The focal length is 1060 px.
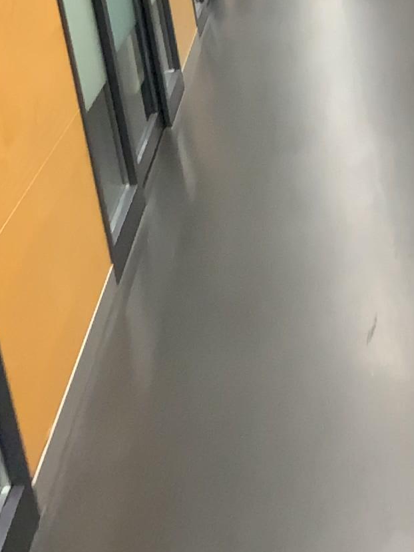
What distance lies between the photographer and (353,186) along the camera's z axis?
12.3 feet

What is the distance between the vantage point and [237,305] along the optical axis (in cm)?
306

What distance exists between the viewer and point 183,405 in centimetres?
264

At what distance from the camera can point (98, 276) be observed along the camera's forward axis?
3114 millimetres

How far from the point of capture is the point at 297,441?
2.43m

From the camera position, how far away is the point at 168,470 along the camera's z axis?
2.42 meters

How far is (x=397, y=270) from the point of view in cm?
310

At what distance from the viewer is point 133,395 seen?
107 inches

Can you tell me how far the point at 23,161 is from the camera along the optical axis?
96.5 inches
